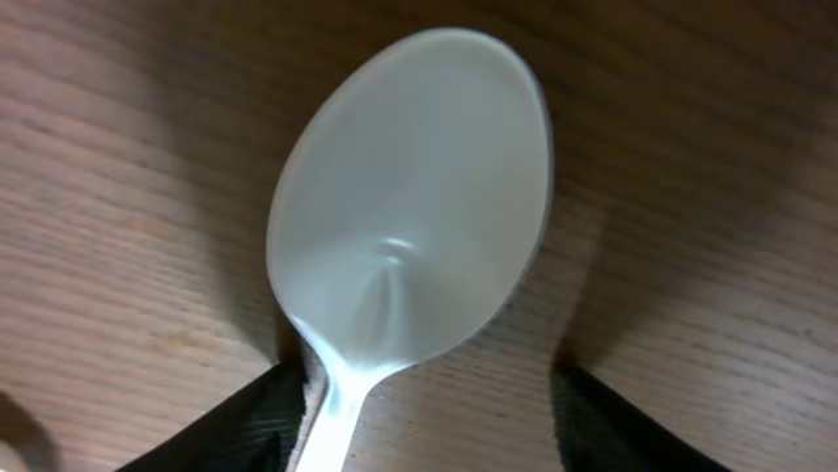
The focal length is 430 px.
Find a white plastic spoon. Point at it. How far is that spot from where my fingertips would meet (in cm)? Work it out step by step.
Where the fingertips would meet: pixel (417, 387), depth ≈ 9.5 cm
White plastic spoon: pixel (413, 223), depth ≈ 6.9 cm
Ahead = object depth - fingertip depth = 6.9 - 9.5 = -2.6 cm
Right of the fingertips ≈ -0.1 cm
Down from the fingertips ≈ -3.6 cm
Distance = √(ahead² + right² + down²) = √((-2.6)² + (-0.1)² + (-3.6)²) = 4.4 cm
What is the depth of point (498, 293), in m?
0.078
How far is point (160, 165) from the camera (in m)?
0.068
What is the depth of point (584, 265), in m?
0.078
